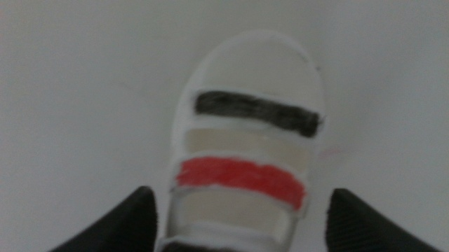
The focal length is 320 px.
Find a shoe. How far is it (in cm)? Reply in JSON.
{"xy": [245, 141], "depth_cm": 11.2}
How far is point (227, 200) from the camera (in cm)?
10.7
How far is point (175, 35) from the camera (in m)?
0.144
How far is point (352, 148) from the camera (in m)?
0.148
